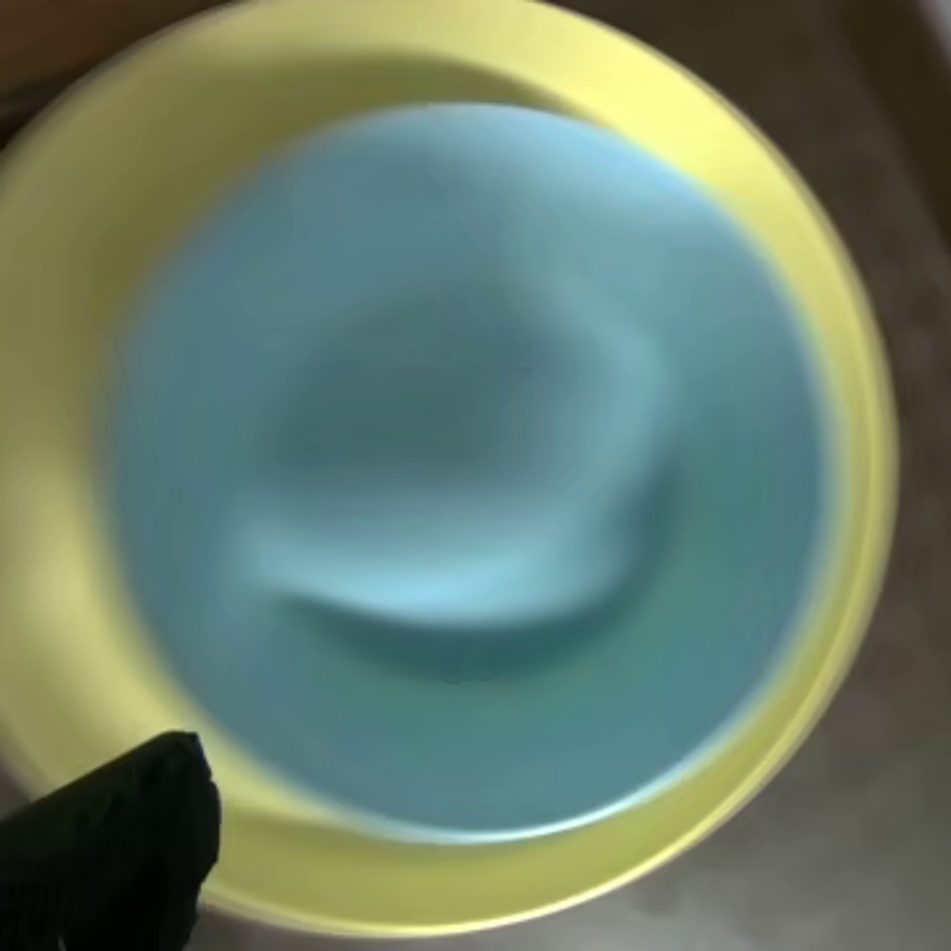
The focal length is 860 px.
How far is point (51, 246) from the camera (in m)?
0.160
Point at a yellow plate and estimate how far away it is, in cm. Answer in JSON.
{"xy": [117, 170], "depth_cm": 16.2}
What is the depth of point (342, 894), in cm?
16.1
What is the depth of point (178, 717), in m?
0.166
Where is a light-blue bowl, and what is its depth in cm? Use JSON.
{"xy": [471, 474], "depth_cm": 18.3}
